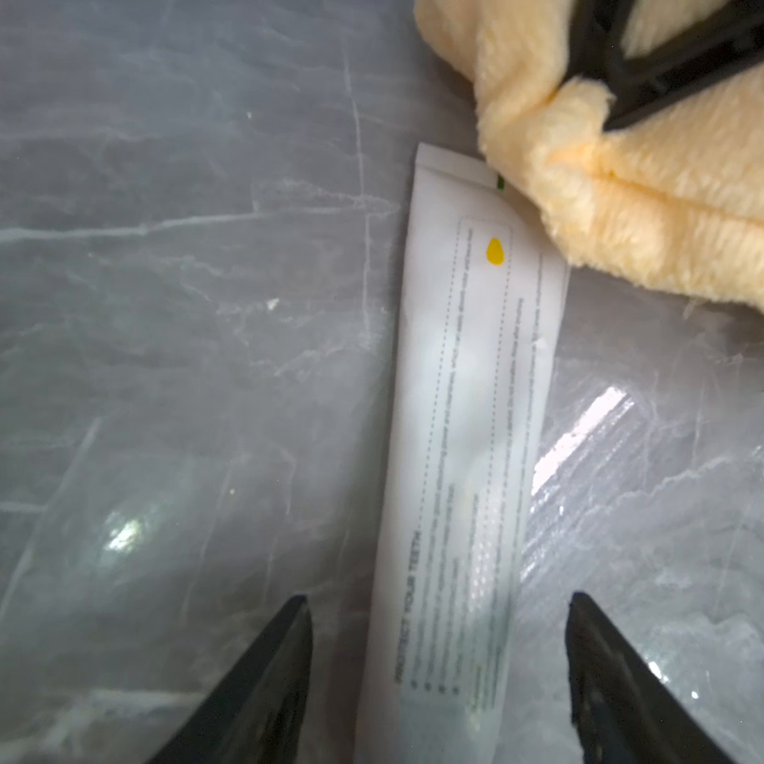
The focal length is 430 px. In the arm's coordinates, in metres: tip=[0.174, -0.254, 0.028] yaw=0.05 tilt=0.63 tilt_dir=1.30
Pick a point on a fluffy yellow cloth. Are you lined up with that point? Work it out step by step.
Fluffy yellow cloth: at (737, 218)
Where the gripper would land if it went straight down: (446, 617)
Gap right in the image ≈ 0.054 m
Gap up in the image ≈ 0.078 m
Image right, in the arm's axes = (cos(yaw), sin(yaw)) = (cos(0.05), sin(0.05)) = (0.999, 0.050)
Image up, in the arm's axes = (-sin(yaw), cos(yaw)) = (-0.050, 0.999)
Move = gap right × image right + gap up × image up = 0.054 × (0.999, 0.050) + 0.078 × (-0.050, 0.999) = (0.050, 0.081) m
New position = tip + move = (0.174, -0.254) + (0.050, 0.081) = (0.224, -0.173) m
Length of the move = √(0.050² + 0.081²) = 0.095 m
Lined up (within 0.02 m)? 0.095 ≥ 0.02, so no
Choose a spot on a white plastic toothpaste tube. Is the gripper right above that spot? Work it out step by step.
White plastic toothpaste tube: at (473, 430)
Where the gripper would land if it went straight down: (446, 617)
Gap right in the image ≈ 0.007 m
Gap up in the image ≈ 0.039 m
Image right, in the arm's axes = (cos(yaw), sin(yaw)) = (cos(0.05), sin(0.05)) = (0.999, 0.050)
Image up, in the arm's axes = (-sin(yaw), cos(yaw)) = (-0.050, 0.999)
Move = gap right × image right + gap up × image up = 0.007 × (0.999, 0.050) + 0.039 × (-0.050, 0.999) = (0.005, 0.039) m
New position = tip + move = (0.174, -0.254) + (0.005, 0.039) = (0.179, -0.215) m
Length of the move = √(0.005² + 0.039²) = 0.039 m
Lined up (within 0.02 m)? 0.039 ≥ 0.02, so no
